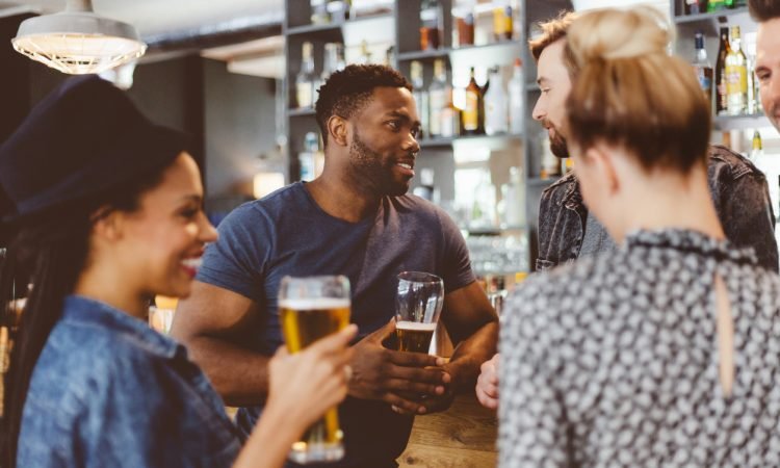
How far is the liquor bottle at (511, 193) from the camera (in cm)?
457.8
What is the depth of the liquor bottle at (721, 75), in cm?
376.6
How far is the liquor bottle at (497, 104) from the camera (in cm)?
439.8
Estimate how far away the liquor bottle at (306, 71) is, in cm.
498.4
